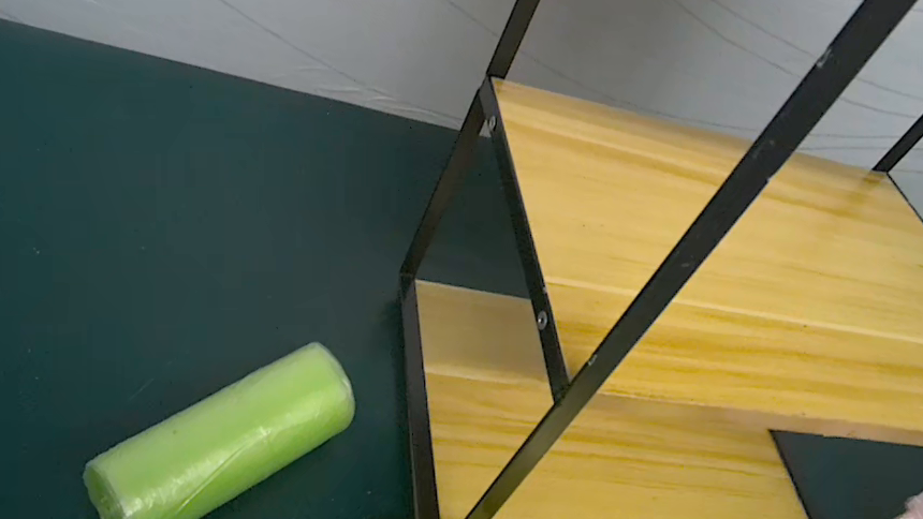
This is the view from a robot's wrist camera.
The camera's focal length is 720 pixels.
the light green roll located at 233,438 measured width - 48 millimetres
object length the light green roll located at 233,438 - 138 millimetres
